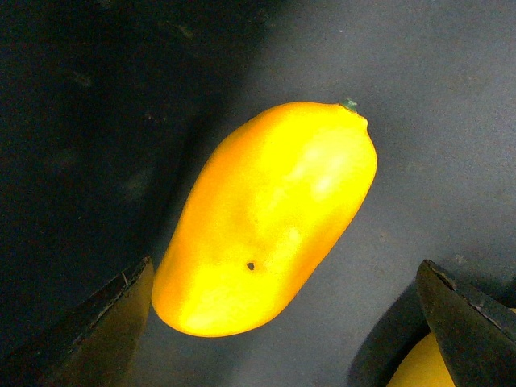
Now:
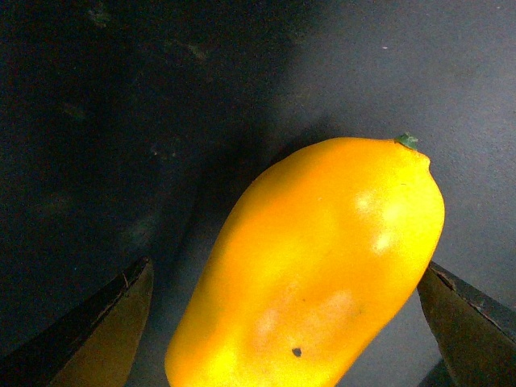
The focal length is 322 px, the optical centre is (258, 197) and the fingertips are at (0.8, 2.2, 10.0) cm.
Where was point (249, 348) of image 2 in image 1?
[212, 268]
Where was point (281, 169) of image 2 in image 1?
[243, 132]
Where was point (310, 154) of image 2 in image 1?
[266, 118]
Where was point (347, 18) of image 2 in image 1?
[309, 5]
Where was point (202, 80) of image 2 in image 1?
[189, 55]
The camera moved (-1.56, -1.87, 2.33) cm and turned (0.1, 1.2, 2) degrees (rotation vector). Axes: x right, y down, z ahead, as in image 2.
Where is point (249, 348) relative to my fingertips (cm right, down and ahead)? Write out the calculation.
Match in image 1: (212, 268)
Lens distortion: small
With the camera's turn undone = (212, 268) rotated by (-0.1, -1.2, -2) degrees = (208, 270)
Disparity in y = 270 - 348 = -78 px
Pixels from centre = 270 - 197 = 73 px
Depth = (focal length * move down - pixels from centre * move ahead) / disparity = (322 * (-1.87) - 73 * 2.33) / (-78) = (-602.14 - 170.09) / (-78) = -772.23 / (-78) = 9.9 cm
Right of the camera = (x - centre x) * depth / focal length = (249 - 258) * 9.9 / 322 = -0.3 cm
Down from the camera = (y - centre y) * depth / focal length = (348 - 197) * 9.9 / 322 = 4.6 cm
From the fingertips = (right, down, depth) - fingertips = (-0.3, 4.6, 9.9) - (0.8, 2.2, 10.0) = (-1.1, 2.4, -0.1) cm
Would closing now pinch that exact spot? no
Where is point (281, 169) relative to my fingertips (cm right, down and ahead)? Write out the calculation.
Match in image 1: (243, 132)
Lens distortion: small
With the camera's turn undone = (243, 132) rotated by (-0.1, -1.2, -2) degrees = (234, 133)
Disparity in x = 234 - 281 = -47 px
Pixels from centre = 234 - 258 = -24 px
Depth = (focal length * move right - pixels from centre * move ahead) / disparity = (322 * (-1.56) - (-24) * 2.33) / (-47) = (-502.32 - (-55.92)) / (-47) = -446.4 / (-47) = 9.5 cm
Right of the camera = (x - centre x) * depth / focal length = (281 - 258) * 9.5 / 322 = 0.7 cm
Down from the camera = (y - centre y) * depth / focal length = (169 - 197) * 9.5 / 322 = -0.8 cm
From the fingertips = (right, down, depth) - fingertips = (0.7, -0.8, 9.5) - (0.8, 2.2, 10.0) = (-0.1, -3.0, -0.5) cm
Would closing now pinch that exact spot? no
